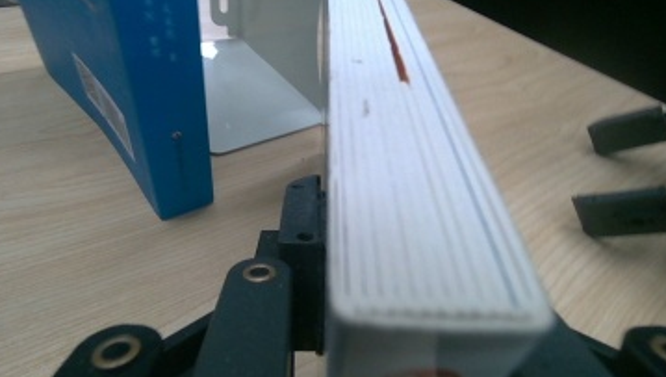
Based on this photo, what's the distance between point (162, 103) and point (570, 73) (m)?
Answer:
0.377 m
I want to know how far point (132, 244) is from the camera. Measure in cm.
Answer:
17.8 cm
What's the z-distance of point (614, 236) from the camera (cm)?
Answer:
23.2 cm
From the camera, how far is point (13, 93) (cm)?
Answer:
24.1 cm
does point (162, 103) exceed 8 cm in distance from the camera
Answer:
yes
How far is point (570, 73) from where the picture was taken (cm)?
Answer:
38.4 cm
